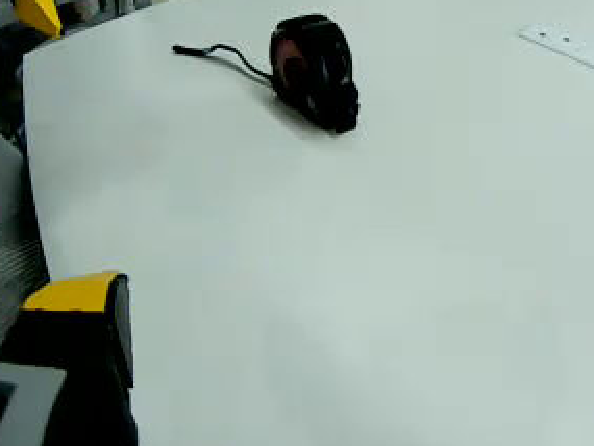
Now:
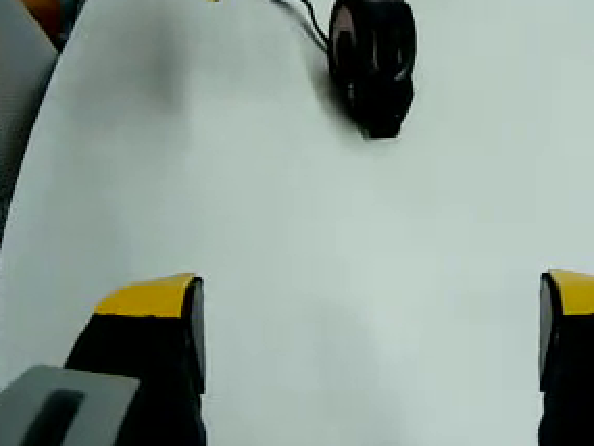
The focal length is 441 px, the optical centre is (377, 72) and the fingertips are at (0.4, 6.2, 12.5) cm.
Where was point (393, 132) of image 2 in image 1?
[352, 125]
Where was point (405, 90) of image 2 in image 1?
[352, 90]
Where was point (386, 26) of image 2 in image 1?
[327, 42]
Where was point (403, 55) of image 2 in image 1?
[345, 61]
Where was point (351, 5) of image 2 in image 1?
[290, 35]
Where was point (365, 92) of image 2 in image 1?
[320, 101]
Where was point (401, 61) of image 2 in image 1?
[345, 67]
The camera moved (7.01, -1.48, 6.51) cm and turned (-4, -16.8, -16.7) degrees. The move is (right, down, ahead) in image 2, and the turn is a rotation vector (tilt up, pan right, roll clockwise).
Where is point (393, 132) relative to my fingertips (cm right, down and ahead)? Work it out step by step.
Same point in image 1: (352, 125)
Lens distortion: small
Corrected for the turn = (352, 125) rotated by (4, 16.8, 16.7) degrees = (471, 105)
Disparity in x = 471 - 393 = 78 px
Pixels from centre = 471 - 377 = 94 px
Depth = (focal length * move right - pixels from centre * move ahead) / disparity = (441 * 7.01 - 94 * 6.51) / 78 = (3091.41 - 611.94) / 78 = 2479.47 / 78 = 31.8 cm
Right of the camera = (x - centre x) * depth / focal length = (393 - 377) * 31.8 / 441 = 1.2 cm
Down from the camera = (y - centre y) * depth / focal length = (132 - 72) * 31.8 / 441 = 4.3 cm
From the fingertips = (right, down, depth) - fingertips = (1.2, 4.3, 31.8) - (0.4, 6.2, 12.5) = (0.8, -1.9, 19.3) cm
Would the fingertips close on that exact spot? no
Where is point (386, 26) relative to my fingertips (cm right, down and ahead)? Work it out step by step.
Same point in image 1: (327, 42)
Lens distortion: small
Corrected for the turn = (327, 42) rotated by (4, 16.8, 16.7) degrees = (471, 16)
Disparity in x = 471 - 386 = 85 px
Pixels from centre = 471 - 377 = 94 px
Depth = (focal length * move right - pixels from centre * move ahead) / disparity = (441 * 7.01 - 94 * 6.51) / 85 = (3091.41 - 611.94) / 85 = 2479.47 / 85 = 29.2 cm
Right of the camera = (x - centre x) * depth / focal length = (386 - 377) * 29.2 / 441 = 0.6 cm
Down from the camera = (y - centre y) * depth / focal length = (26 - 72) * 29.2 / 441 = -3.0 cm
From the fingertips = (right, down, depth) - fingertips = (0.6, -3.0, 29.2) - (0.4, 6.2, 12.5) = (0.2, -9.2, 16.7) cm
Would the fingertips close on that exact spot? no
